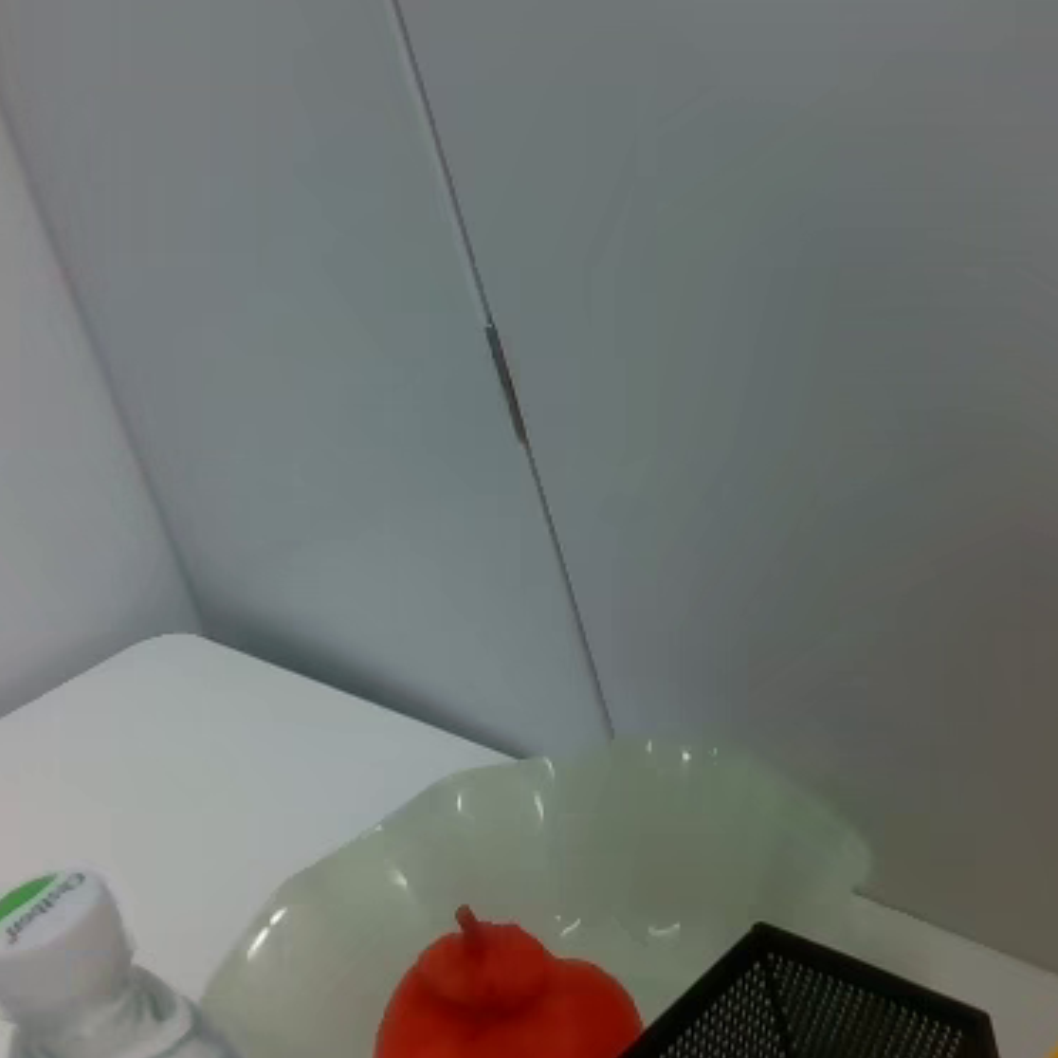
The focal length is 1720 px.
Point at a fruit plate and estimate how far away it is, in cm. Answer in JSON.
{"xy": [635, 851], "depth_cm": 62.3}
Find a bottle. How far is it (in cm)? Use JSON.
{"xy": [98, 1022], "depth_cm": 40.3}
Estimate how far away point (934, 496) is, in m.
0.502
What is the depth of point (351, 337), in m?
0.720
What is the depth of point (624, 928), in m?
0.621
